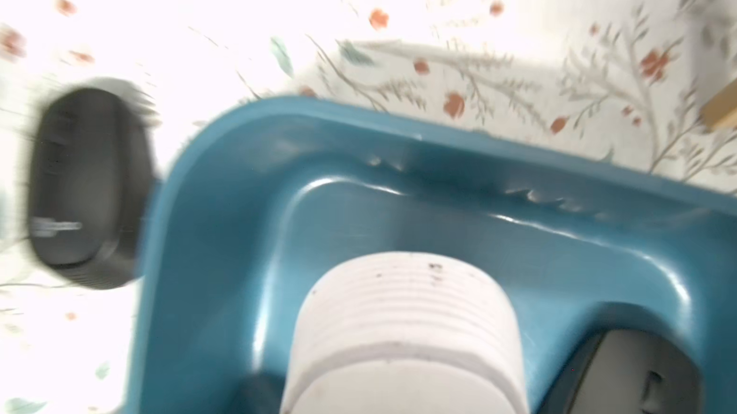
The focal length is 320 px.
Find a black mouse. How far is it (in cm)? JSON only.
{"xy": [91, 164], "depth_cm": 15.5}
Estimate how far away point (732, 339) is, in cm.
14.2
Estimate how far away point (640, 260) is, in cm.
15.8
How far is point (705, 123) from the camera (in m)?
0.152
